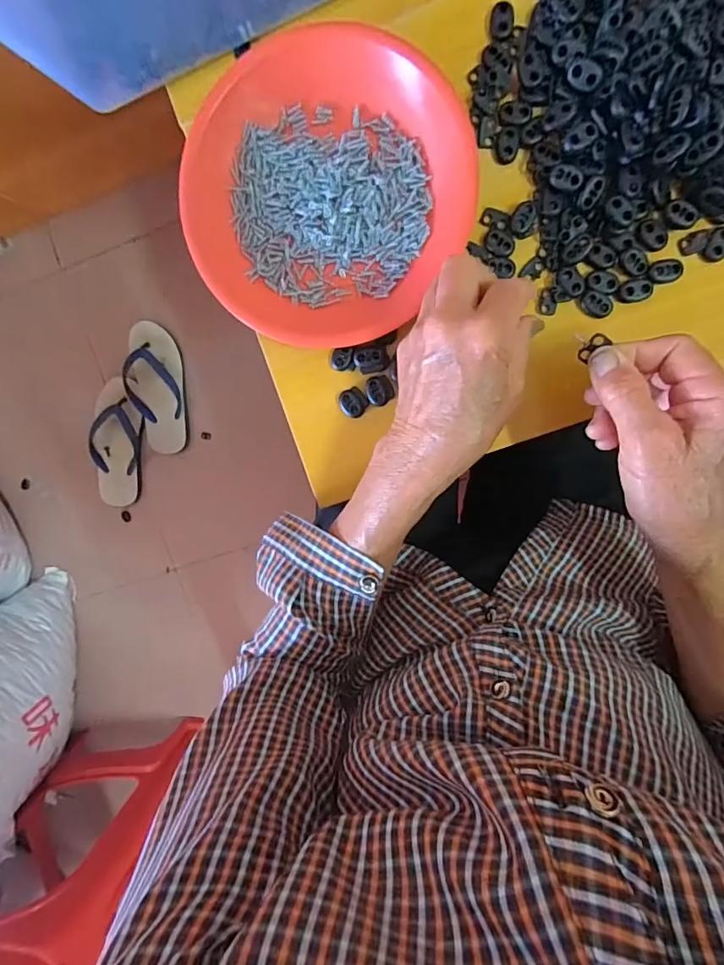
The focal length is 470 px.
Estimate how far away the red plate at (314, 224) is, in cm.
32.4
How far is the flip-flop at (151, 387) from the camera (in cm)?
87.1
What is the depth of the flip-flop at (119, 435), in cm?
88.9
